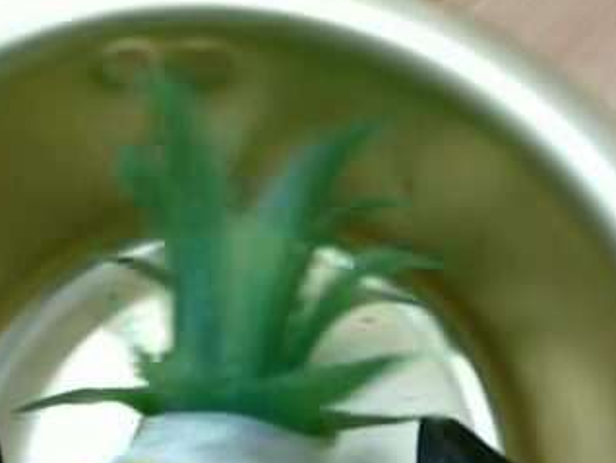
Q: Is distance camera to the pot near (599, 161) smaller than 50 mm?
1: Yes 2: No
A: 2
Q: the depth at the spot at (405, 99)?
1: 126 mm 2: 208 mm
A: 1
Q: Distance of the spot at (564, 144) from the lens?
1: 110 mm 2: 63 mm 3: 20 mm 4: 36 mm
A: 1
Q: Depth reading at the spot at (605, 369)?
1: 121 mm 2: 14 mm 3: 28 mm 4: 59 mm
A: 1
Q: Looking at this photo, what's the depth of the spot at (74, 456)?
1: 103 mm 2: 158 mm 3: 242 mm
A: 2
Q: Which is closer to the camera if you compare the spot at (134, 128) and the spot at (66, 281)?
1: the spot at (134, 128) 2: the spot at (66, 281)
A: 1
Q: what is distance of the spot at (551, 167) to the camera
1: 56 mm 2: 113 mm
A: 2
